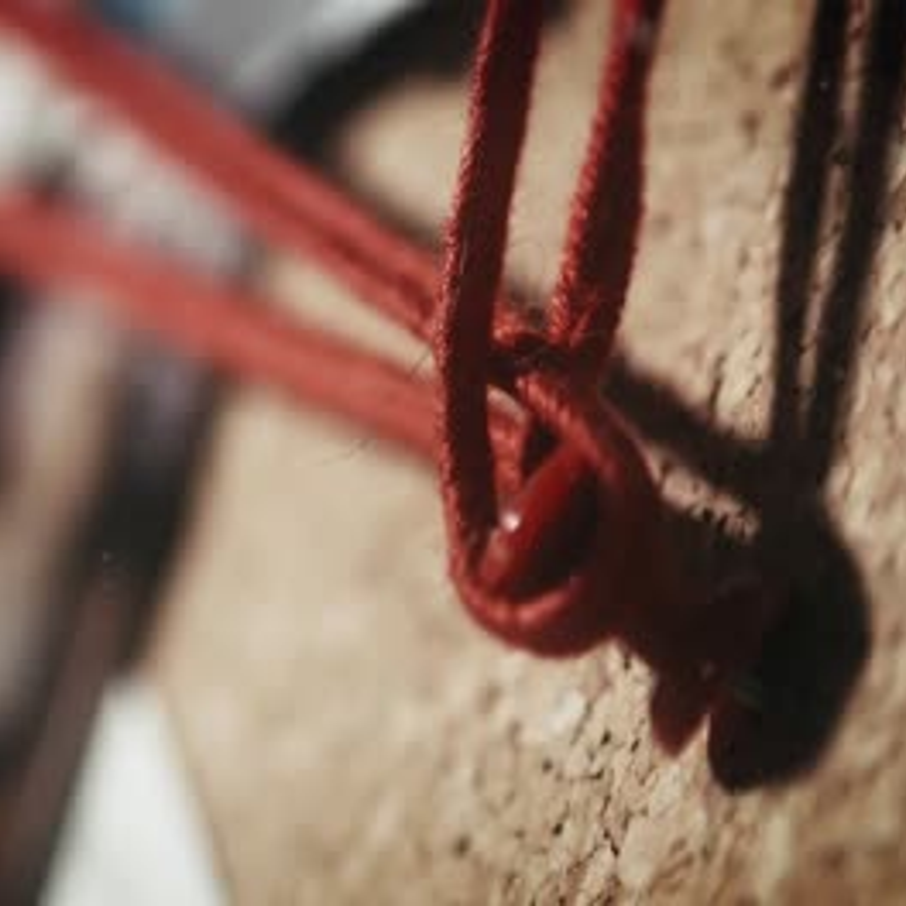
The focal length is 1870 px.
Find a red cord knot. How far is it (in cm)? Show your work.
Pixel: (561, 523)
Opposite edges: (550, 368), (567, 653)
Size in pixels = sqrt((567 - 550)^2 + (653 - 368)^2) = 286 px
Real size ≈ 1.0 cm
Depth = focal length * real size / size in pixels = 1870 * 1.0 / 286 = 6.5 cm
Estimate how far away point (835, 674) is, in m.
0.065
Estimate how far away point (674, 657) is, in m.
0.066
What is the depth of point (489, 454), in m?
0.066
